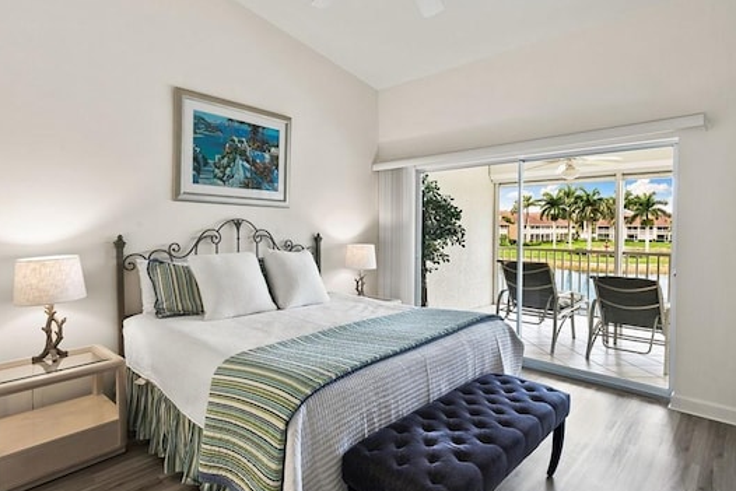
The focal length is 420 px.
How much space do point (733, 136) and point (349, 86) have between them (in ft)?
10.8

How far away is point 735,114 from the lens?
293cm

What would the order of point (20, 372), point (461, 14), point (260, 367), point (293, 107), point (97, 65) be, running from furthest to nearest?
point (293, 107), point (461, 14), point (97, 65), point (20, 372), point (260, 367)

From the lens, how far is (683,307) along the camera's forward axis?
3207 mm

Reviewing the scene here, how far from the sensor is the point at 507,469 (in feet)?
5.63

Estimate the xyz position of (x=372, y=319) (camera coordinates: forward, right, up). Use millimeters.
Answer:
(2736, 24, -469)

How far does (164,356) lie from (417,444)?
147 centimetres

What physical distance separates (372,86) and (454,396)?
3770mm

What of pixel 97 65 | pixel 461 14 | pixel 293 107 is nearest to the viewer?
pixel 97 65

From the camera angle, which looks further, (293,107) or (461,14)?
(293,107)

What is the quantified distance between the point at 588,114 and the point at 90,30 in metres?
3.77

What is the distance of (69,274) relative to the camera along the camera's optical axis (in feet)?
7.67

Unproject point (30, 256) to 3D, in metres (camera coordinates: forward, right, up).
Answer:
(2.52, -2.10, -0.07)

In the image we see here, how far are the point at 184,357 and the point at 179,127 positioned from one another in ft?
6.08

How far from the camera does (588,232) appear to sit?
13.0 feet

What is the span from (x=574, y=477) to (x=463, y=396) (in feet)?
2.52

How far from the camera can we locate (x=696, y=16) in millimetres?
3034

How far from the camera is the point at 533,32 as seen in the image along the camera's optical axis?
360 cm

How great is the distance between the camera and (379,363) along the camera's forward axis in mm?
1955

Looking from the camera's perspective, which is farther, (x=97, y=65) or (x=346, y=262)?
(x=346, y=262)

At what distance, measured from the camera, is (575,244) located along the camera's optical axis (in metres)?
4.02

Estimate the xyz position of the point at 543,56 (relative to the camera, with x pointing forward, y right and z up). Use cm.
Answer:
(373, 152, 166)

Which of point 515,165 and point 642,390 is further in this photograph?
point 515,165
